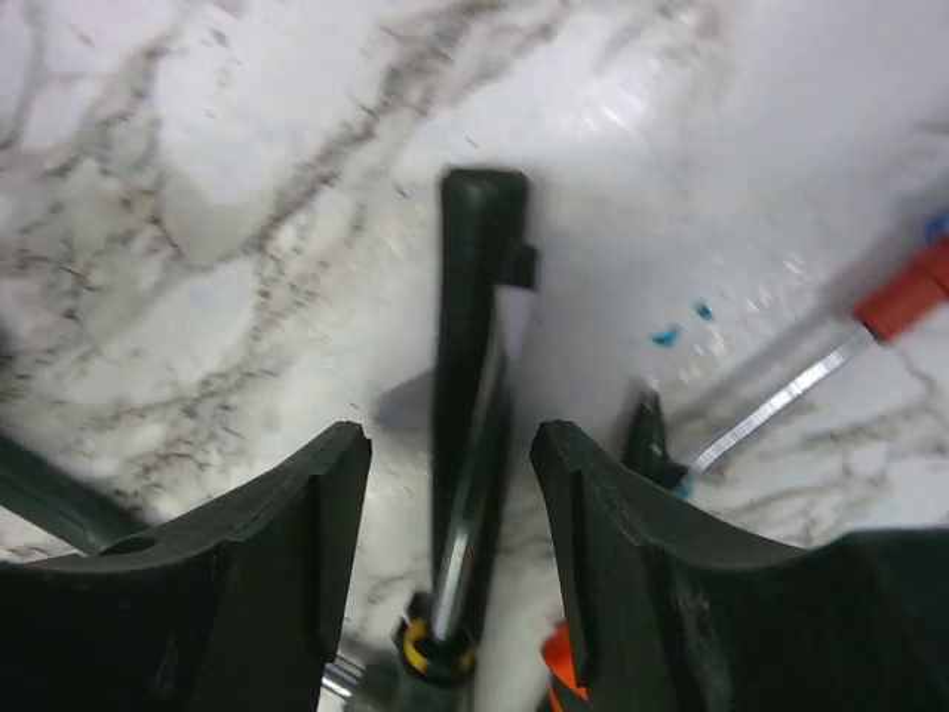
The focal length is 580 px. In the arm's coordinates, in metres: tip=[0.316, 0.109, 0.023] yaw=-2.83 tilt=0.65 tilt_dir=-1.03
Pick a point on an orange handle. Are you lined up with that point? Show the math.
Orange handle: at (917, 289)
Going straight down, the gripper lands at: (454, 436)
Offset right in the image ≈ 0.100 m
Offset up in the image ≈ 0.038 m
Image right, in the arm's axes = (cos(yaw), sin(yaw)) = (cos(-2.83), sin(-2.83)) = (-0.952, -0.307)
Image up, in the arm's axes = (-sin(yaw), cos(yaw)) = (0.307, -0.952)
Move = offset right × image right + offset up × image up = 0.100 × (-0.952, -0.307) + 0.038 × (0.307, -0.952) = (-0.084, -0.067) m
New position = tip + move = (0.316, 0.109) + (-0.084, -0.067) = (0.232, 0.042) m
Distance to move = √((-0.084)² + (-0.067)²) = 0.107 m
Lined up (within 0.02 m)? 0.107 ≥ 0.02, so no
